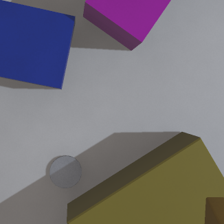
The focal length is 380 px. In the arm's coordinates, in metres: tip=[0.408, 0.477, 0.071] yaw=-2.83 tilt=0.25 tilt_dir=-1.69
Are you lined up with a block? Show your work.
Block: at (150, 200)
Going straight down, the gripper lands at: (80, 171)
Offset right in the image ≈ 0.036 m
Offset up in the image ≈ -0.008 m
Image right, in the arm's axes = (cos(yaw), sin(yaw)) = (cos(-2.83), sin(-2.83)) = (-0.952, -0.307)
Image up, in the arm's axes = (-sin(yaw), cos(yaw)) = (0.307, -0.952)
Move = offset right · image right + offset up · image up = 0.036 · (-0.952, -0.307) + (-0.008) · (0.307, -0.952) = (-0.037, -0.003) m
Target = tip + move = (0.408, 0.477) + (-0.037, -0.003) = (0.371, 0.474) m
Distance to move = √((-0.037)² + (-0.003)²) = 0.037 m
Lined up (within 0.02 m)? 0.037 ≥ 0.02, so no
